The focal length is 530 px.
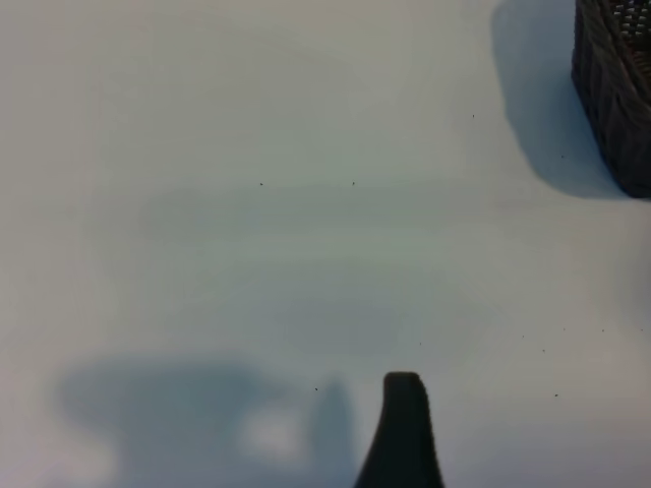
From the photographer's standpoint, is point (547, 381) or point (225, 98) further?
point (225, 98)

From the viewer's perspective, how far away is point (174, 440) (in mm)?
280

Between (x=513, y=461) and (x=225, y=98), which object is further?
(x=225, y=98)

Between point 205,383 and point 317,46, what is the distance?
280 mm

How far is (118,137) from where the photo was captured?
0.38 metres

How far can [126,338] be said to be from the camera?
307 millimetres

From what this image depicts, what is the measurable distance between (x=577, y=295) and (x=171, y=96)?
1.043 feet

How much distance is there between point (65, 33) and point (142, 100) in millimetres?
106

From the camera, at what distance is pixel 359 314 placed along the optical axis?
0.32m

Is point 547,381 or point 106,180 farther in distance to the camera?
point 106,180

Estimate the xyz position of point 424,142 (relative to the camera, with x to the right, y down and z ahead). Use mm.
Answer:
(68, -64, 383)

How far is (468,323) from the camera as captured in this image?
0.31 m

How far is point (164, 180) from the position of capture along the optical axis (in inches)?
14.31

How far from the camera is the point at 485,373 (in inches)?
11.76

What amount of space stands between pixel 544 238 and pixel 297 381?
0.18 m

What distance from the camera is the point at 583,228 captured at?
349mm

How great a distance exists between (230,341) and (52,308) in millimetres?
110

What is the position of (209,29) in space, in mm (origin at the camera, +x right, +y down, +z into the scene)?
(-102, -167, 440)

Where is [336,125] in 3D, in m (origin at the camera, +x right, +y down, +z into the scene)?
(0.003, -0.078, 0.390)

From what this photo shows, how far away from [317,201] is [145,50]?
202 mm

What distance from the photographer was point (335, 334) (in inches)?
12.15
